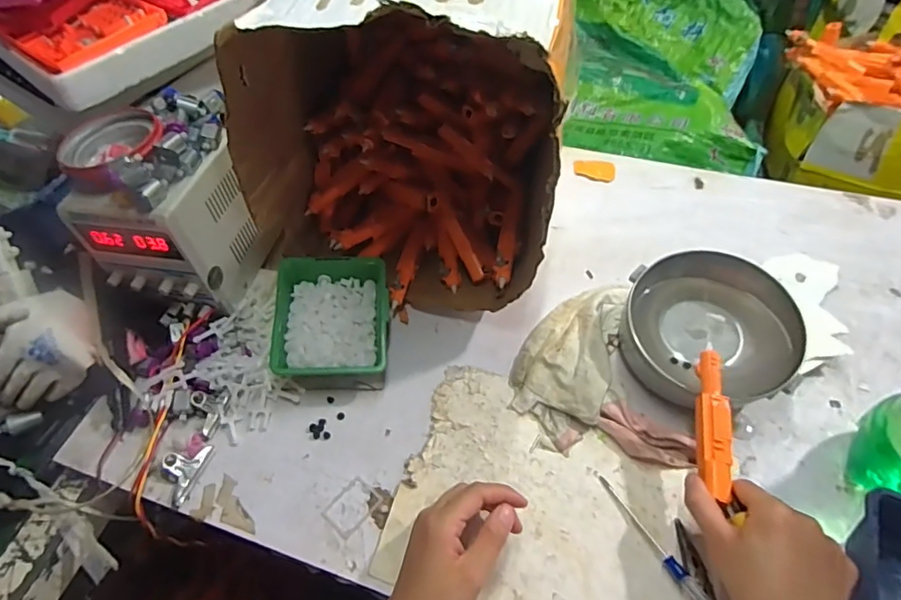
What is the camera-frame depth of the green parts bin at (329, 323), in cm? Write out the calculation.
Opposite edges: (329, 257), (329, 388)
True size across the line of sight ≈ 13.6 cm
Size in pixels = 388 - 257 = 131 px
Focal length ≈ 520 px
Distance = focal length × true size / size in pixels = 520 × 13.6 / 131 = 54.0 cm
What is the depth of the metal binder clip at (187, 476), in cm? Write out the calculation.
Opposite edges: (209, 444), (175, 508)
True size across the line of sight ≈ 6.6 cm
Size in pixels = √((209 - 175)² + (508 - 444)²) = 72 px
Distance = focal length × true size / size in pixels = 520 × 6.6 / 72 = 47.7 cm
